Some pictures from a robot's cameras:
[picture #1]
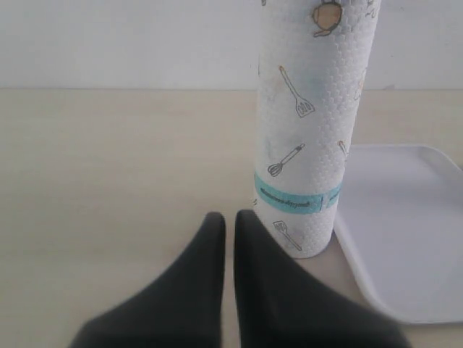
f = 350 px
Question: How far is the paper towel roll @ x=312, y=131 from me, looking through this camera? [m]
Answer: 0.26

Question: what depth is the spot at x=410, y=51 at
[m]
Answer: 0.64

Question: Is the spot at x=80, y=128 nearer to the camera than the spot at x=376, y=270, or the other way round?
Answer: spot at x=376, y=270

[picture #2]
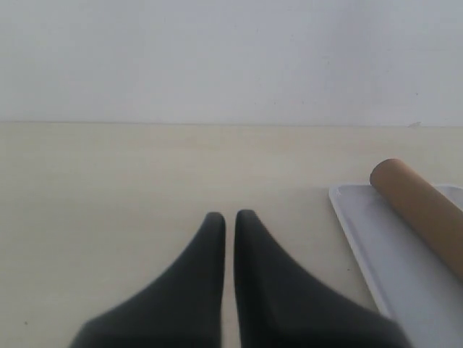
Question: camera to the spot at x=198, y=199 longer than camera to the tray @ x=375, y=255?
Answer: Yes.

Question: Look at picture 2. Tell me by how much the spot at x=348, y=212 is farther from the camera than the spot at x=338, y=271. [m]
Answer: 0.08

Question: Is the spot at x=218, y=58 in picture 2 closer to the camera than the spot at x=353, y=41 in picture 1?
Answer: No.

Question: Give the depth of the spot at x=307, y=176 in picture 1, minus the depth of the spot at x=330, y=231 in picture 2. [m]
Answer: -0.13

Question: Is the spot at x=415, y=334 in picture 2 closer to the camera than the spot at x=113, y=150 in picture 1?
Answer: Yes.

